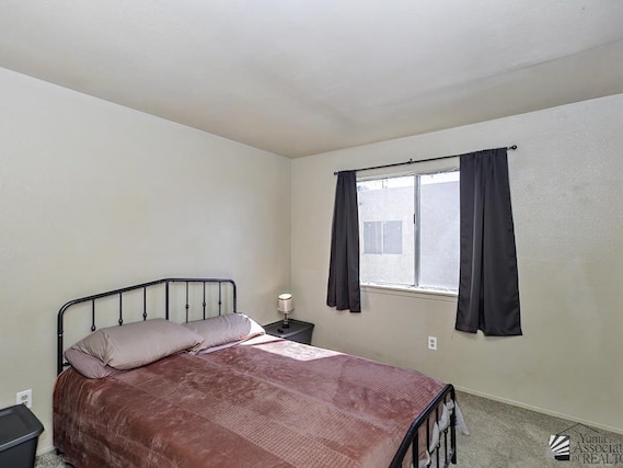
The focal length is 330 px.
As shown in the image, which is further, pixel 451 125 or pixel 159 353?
pixel 451 125

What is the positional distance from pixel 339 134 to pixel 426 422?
8.52ft

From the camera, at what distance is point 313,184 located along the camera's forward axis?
4.20 meters

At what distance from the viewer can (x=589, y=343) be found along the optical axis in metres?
2.61

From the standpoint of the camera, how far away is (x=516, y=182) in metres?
2.89

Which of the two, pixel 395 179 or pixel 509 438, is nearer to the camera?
pixel 509 438

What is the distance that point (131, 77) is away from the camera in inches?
84.5

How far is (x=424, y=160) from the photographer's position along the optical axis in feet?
11.0

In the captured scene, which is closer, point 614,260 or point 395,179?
point 614,260

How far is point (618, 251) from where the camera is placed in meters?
2.51

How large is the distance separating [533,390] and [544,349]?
0.37 meters

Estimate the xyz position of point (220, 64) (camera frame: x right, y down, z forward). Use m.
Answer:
(-0.56, -1.03, 1.99)

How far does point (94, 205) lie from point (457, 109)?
2.97 metres

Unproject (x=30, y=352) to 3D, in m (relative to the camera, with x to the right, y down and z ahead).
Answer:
(-1.86, 0.78, 2.12)

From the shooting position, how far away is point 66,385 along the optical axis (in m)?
2.08

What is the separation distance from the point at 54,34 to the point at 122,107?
0.95 m

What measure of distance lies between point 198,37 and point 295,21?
53 centimetres

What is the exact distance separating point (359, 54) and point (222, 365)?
87.3 inches

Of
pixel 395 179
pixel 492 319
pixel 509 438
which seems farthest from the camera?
pixel 395 179

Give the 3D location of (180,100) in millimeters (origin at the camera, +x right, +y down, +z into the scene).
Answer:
(-1015, -1030, 2504)

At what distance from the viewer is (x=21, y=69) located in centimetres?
205

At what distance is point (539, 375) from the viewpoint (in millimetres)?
2797

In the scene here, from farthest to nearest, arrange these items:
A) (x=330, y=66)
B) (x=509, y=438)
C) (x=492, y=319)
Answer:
(x=492, y=319) > (x=509, y=438) > (x=330, y=66)
